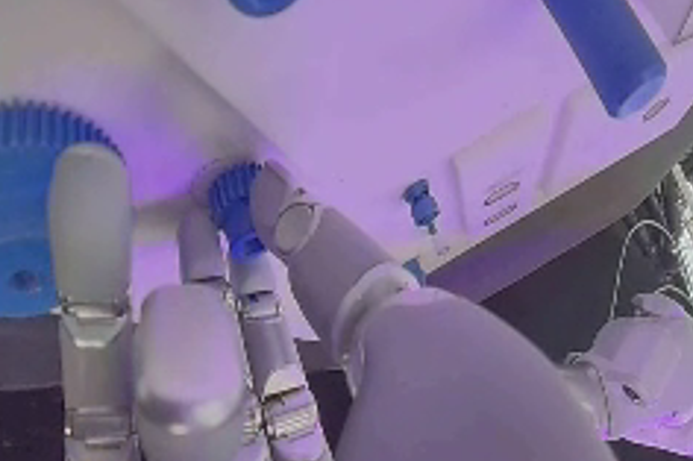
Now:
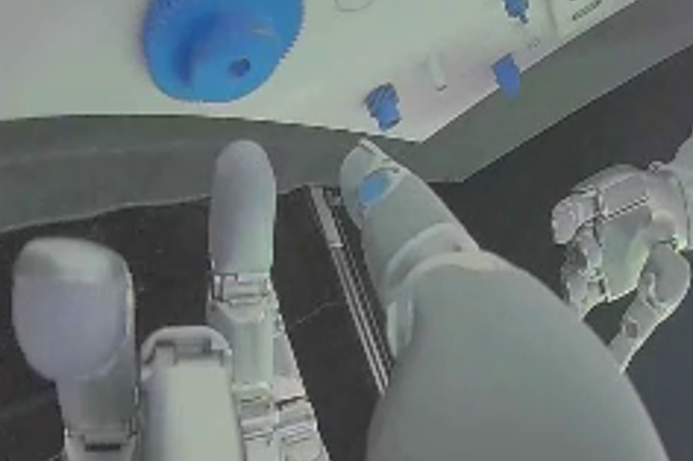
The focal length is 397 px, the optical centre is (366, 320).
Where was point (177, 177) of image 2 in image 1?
[12, 365]
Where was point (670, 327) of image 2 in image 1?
out of view
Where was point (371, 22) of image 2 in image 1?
hidden
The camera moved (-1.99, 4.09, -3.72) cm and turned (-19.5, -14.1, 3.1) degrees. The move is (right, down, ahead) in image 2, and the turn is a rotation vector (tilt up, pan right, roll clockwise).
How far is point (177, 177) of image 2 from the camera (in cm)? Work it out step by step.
In image 1: (12, 365)
Lens distortion: too large to triangulate
Depth by eye ≈ 23.6 cm
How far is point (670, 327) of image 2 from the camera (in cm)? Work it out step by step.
In image 1: out of view, so can't triangulate
Depth by eye ≈ 102.6 cm
